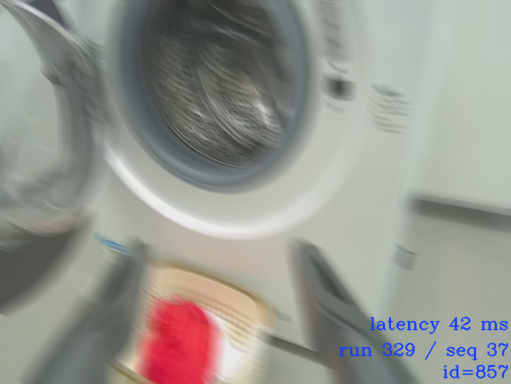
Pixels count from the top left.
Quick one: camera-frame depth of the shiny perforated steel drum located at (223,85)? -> About 54.0 centimetres.
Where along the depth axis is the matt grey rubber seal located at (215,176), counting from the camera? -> About 56.7 centimetres.
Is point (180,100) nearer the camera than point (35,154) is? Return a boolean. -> False
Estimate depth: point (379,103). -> About 43.4 centimetres.
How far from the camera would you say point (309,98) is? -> About 48.0 centimetres.
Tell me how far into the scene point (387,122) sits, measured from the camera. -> About 43.8 centimetres.
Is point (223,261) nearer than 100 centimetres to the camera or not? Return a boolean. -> True
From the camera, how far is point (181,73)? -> About 54.2 centimetres.
